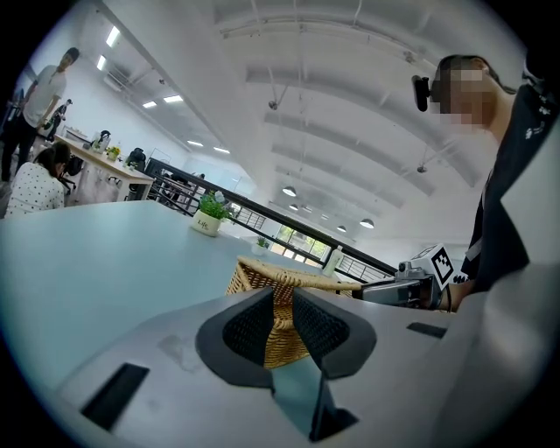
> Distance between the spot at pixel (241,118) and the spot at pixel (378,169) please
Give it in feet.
12.9 ft or so.
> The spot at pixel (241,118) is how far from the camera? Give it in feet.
Depth: 9.0 ft.
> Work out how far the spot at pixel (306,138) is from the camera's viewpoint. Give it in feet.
11.4 ft from the camera.
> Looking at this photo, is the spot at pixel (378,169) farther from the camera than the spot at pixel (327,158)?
nope
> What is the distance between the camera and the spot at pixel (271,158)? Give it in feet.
Looks like 16.8 ft.
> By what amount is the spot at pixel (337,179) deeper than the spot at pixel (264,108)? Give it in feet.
Roughly 5.1 ft.
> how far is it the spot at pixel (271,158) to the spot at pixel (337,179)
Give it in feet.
I'd say 9.0 ft.
